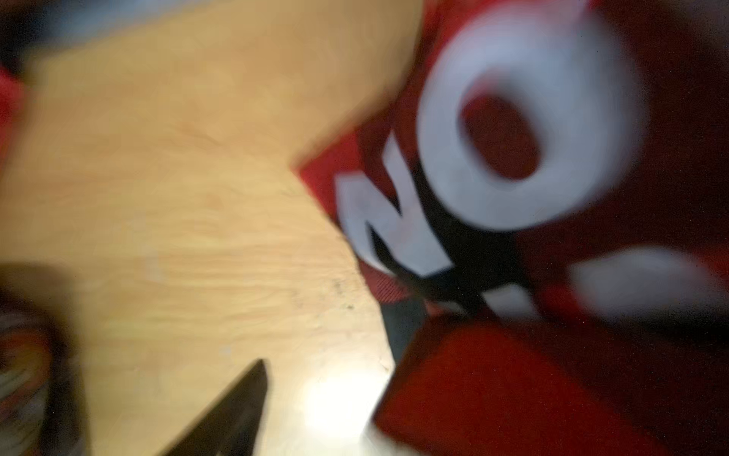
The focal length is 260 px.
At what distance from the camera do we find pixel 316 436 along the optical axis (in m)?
0.163

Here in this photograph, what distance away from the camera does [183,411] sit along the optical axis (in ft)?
0.606

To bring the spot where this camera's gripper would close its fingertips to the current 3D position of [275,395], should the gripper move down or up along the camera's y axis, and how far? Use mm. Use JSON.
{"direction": "down", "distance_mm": 55}

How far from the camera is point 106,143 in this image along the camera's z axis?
18.0 cm

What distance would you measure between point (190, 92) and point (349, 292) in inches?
6.06

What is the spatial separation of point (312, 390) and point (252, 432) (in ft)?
0.288

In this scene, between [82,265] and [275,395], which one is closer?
[275,395]

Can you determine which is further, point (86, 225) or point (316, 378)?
point (86, 225)

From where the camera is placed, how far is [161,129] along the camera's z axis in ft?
0.553

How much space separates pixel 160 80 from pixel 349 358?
0.672 ft

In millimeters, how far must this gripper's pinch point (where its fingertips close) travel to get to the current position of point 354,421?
88

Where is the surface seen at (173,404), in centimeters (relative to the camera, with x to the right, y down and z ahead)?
(-14.2, 12.4, 18.6)

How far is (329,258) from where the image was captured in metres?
0.148

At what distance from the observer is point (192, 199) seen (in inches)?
6.59

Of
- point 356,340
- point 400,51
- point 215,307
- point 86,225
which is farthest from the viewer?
point 86,225

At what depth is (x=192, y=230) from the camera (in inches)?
6.66

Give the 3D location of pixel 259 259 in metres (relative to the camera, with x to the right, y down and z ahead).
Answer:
(-0.067, 0.021, 0.159)

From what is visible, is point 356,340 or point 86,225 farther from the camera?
point 86,225

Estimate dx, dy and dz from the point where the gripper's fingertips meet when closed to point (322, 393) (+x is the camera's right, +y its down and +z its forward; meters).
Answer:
(-0.027, 0.048, 0.064)

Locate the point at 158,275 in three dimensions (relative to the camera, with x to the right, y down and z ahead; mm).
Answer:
(-147, 34, 179)

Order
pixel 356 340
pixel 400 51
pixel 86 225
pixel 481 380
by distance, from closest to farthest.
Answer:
pixel 481 380
pixel 400 51
pixel 356 340
pixel 86 225

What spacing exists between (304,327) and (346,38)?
0.156m

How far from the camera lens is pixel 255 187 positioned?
156 mm

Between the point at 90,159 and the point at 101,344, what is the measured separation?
0.432 ft

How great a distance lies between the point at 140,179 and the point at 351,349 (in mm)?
179

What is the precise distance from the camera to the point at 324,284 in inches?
5.93

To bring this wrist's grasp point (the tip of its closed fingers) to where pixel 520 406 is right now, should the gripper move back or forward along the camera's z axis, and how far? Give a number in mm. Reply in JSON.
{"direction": "back", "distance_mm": 50}
